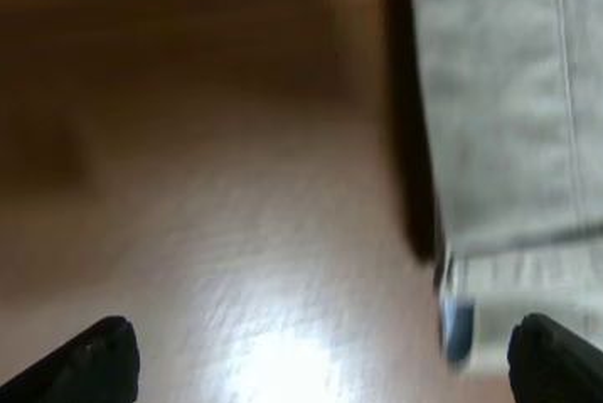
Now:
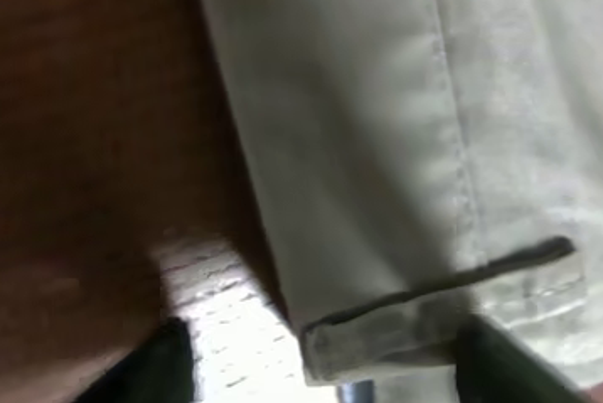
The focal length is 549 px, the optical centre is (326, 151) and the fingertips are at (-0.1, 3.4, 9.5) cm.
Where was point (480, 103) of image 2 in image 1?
[590, 109]
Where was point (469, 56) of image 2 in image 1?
[584, 76]
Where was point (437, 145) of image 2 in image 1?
[556, 137]
